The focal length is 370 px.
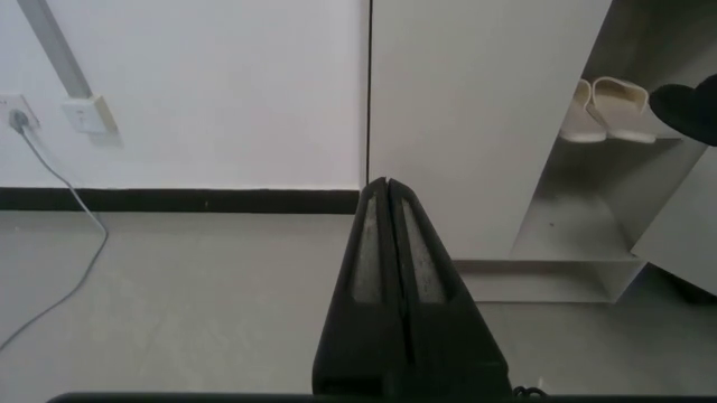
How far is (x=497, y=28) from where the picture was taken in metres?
0.445

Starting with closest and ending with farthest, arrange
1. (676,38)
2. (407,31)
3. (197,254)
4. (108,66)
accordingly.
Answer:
(407,31), (676,38), (108,66), (197,254)

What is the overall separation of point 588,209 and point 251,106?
2.687 feet

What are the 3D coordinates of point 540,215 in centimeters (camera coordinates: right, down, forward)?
(41.6, 1.8, 82.1)

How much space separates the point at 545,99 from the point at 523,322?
0.530 m

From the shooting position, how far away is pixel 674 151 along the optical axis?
652 mm

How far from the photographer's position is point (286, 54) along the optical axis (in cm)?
77.9

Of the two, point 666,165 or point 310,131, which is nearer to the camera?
point 666,165

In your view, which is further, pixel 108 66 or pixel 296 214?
pixel 296 214

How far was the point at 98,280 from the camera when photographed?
35.40 inches

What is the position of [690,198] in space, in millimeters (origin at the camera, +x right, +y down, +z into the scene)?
(572, -16, 619)

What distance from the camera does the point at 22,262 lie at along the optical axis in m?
0.943

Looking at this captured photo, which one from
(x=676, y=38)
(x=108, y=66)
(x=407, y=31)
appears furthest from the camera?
(x=108, y=66)

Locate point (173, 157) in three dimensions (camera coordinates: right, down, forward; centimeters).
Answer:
(-47.8, -13.2, 95.3)

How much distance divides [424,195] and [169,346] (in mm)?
622

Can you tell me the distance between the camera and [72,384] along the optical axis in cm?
70.9

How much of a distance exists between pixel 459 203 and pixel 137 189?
0.882m

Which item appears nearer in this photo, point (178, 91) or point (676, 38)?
point (676, 38)

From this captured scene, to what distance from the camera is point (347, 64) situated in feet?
2.594

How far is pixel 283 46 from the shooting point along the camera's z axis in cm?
76.8

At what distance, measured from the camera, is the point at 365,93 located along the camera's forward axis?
49.0 cm

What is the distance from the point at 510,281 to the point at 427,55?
2.016 ft

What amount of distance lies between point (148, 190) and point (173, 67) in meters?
0.382
